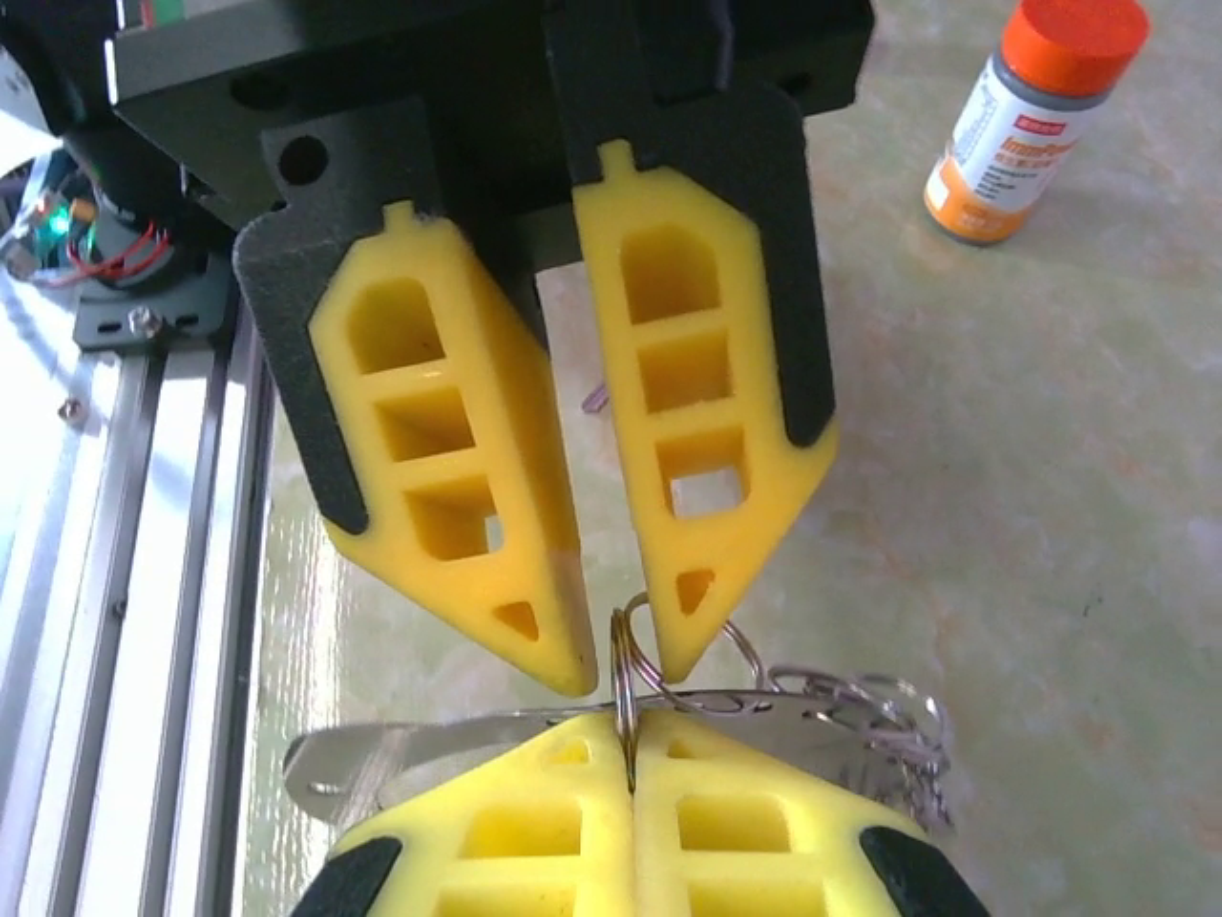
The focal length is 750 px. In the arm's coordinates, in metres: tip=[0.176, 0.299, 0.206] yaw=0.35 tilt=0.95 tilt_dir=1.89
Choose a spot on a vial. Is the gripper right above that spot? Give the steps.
Vial: at (1062, 56)
Going straight down, the gripper lands at: (609, 833)
Error right in the image ≈ 0.182 m
Error up in the image ≈ 0.268 m
Image right, in the arm's axes = (cos(yaw), sin(yaw)) = (cos(0.35), sin(0.35)) = (0.939, 0.343)
Image up, in the arm's axes = (-sin(yaw), cos(yaw)) = (-0.343, 0.939)
Move = error right * image right + error up * image up = 0.182 * (0.939, 0.343) + 0.268 * (-0.343, 0.939) = (0.079, 0.314) m
New position = tip + move = (0.176, 0.299) + (0.079, 0.314) = (0.255, 0.613) m
Distance to move = sqrt(0.079^2 + 0.314^2) = 0.324 m
Lined up (within 0.02 m)? 0.324 >= 0.02, so no
